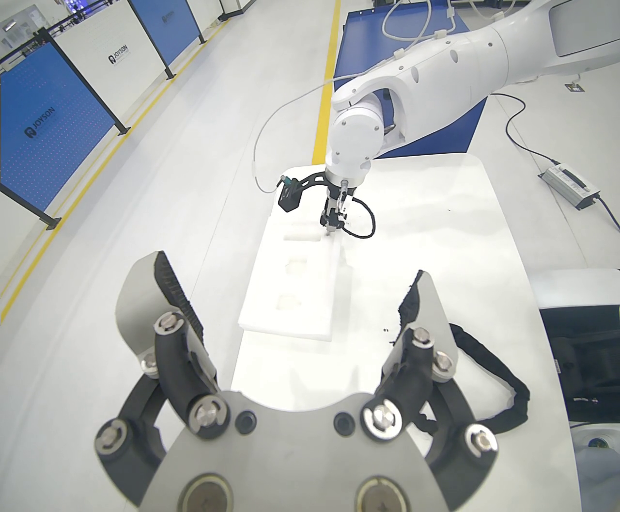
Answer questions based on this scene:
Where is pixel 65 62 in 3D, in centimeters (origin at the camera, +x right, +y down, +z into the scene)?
(-240.1, -205.1, 208.8)

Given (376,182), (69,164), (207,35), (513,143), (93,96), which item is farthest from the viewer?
(207,35)

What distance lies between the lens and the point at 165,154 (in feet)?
7.55

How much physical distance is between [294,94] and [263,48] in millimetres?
1751

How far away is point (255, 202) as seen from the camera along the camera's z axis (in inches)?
63.74

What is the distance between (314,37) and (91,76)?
284.9 cm

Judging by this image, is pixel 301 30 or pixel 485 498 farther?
pixel 301 30

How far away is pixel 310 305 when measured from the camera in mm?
489

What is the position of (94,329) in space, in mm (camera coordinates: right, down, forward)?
(-1259, 431, 1377)

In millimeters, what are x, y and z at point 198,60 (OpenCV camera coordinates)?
(-1667, -3368, 3723)

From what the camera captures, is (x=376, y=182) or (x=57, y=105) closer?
(x=376, y=182)

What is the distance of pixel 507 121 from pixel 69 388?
10.749 feet

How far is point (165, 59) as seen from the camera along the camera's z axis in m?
3.47

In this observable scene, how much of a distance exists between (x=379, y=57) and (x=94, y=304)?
2.01 meters

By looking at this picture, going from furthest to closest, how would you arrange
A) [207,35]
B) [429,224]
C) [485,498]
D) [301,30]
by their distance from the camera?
1. [207,35]
2. [301,30]
3. [429,224]
4. [485,498]

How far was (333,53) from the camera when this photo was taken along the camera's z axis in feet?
8.56

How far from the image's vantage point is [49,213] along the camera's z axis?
2.13 metres

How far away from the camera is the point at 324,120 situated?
1.97m

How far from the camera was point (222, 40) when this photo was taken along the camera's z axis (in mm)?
4020

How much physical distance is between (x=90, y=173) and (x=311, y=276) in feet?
10.84

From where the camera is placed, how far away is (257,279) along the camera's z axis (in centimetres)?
55.1

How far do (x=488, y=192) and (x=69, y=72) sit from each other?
12.291 feet

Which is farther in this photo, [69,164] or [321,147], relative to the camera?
[69,164]
